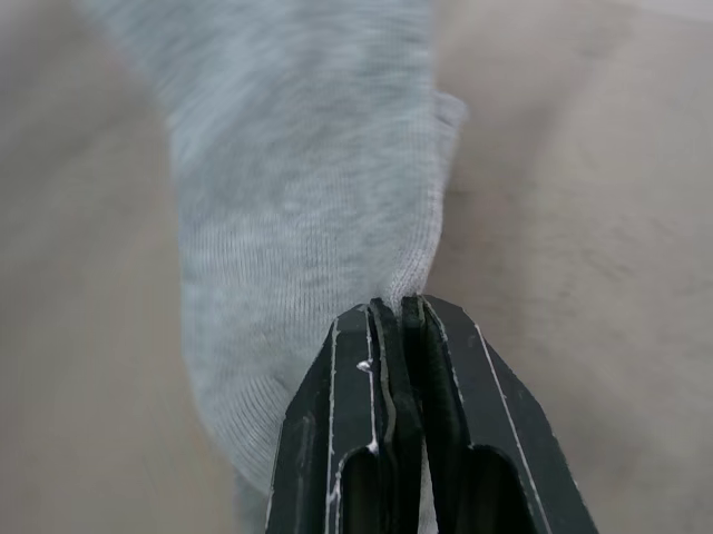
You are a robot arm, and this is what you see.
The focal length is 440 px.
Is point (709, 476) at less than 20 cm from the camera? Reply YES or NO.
YES
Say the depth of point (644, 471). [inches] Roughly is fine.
approx. 4 in
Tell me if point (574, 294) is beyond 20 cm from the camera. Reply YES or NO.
NO
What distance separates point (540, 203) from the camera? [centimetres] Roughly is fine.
approx. 14 cm
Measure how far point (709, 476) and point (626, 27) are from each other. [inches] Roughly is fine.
approx. 6 in
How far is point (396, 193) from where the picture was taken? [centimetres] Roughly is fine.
approx. 12 cm
